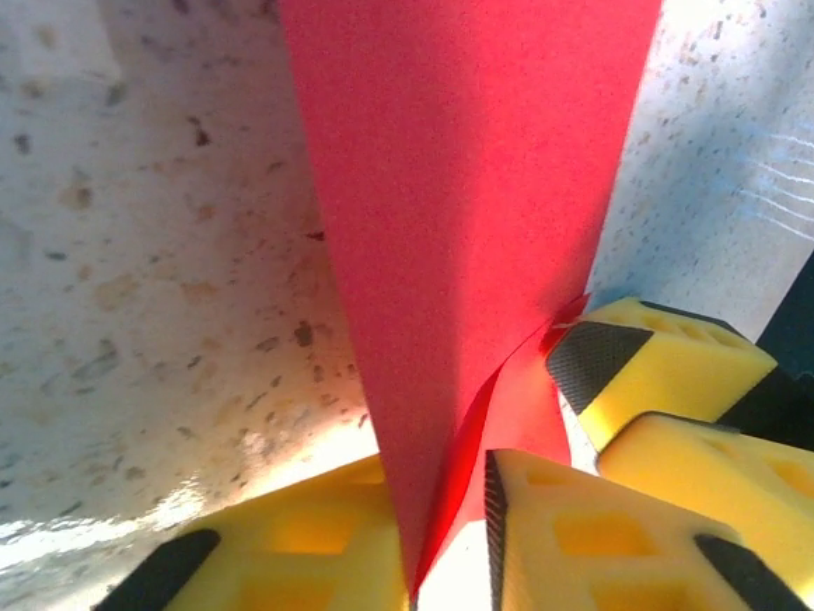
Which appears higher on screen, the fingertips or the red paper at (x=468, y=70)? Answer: The red paper at (x=468, y=70).
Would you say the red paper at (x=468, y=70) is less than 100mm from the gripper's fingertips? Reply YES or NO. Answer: YES.
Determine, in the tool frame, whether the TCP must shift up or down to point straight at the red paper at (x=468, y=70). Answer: Up.
